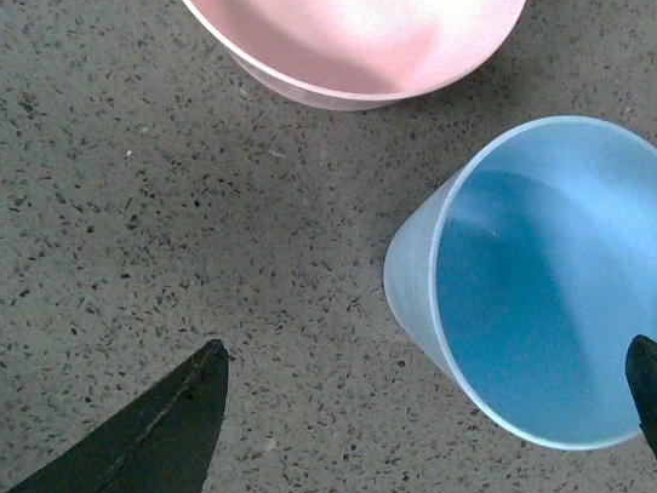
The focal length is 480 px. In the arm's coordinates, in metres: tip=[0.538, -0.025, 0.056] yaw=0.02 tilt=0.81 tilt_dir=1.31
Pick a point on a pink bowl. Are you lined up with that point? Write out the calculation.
Pink bowl: at (350, 13)
Going straight down, the gripper lands at: (423, 351)
Error right in the image: about -0.006 m
Error up in the image: about 0.127 m
Image right, in the arm's axes = (cos(yaw), sin(yaw)) = (cos(0.02), sin(0.02)) = (1.000, 0.020)
Image up, in the arm's axes = (-sin(yaw), cos(yaw)) = (-0.020, 1.000)
Move = error right * image right + error up * image up = -0.006 * (1.000, 0.020) + 0.127 * (-0.020, 1.000) = (-0.009, 0.127) m
Target = tip + move = (0.538, -0.025) + (-0.009, 0.127) = (0.529, 0.102) m
Length of the move = sqrt((-0.009)^2 + 0.127^2) = 0.127 m
Lined up (within 0.02 m)? 0.127 >= 0.02, so no
